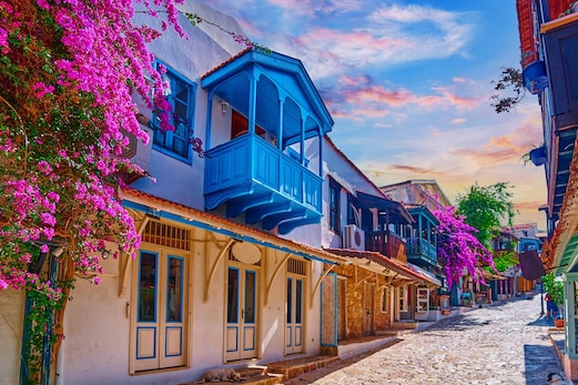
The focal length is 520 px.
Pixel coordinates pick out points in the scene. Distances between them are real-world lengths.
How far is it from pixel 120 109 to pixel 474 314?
108ft

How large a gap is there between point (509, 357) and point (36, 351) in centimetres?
1266

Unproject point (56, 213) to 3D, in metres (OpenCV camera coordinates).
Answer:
(-2.53, 0.23, 5.78)

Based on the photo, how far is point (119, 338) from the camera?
27.7 feet

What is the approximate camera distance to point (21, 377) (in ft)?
21.0

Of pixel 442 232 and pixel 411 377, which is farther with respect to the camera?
pixel 442 232

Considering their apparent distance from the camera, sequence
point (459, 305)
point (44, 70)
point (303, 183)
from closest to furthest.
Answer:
point (44, 70) < point (303, 183) < point (459, 305)

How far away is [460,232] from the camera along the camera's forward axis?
33594 millimetres

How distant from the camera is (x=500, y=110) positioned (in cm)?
982

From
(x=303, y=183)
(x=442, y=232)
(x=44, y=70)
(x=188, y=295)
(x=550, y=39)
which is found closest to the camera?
(x=44, y=70)

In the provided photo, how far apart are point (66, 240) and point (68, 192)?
3.07ft

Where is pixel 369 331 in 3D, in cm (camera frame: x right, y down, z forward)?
(339, 580, 2183)

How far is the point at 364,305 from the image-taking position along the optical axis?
2133 centimetres

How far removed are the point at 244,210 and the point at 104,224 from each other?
5.71 metres

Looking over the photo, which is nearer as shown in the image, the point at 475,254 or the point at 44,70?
the point at 44,70

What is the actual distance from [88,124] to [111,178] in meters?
1.23

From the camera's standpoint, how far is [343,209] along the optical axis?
19.9 m

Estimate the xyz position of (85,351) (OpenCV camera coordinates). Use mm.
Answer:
(-2977, 2329, 7803)

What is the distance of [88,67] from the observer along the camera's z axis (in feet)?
17.1

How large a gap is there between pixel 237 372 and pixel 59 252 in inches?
230

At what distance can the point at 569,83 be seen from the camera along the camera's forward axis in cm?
662

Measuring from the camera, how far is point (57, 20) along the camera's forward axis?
207 inches

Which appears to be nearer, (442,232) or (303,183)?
(303,183)
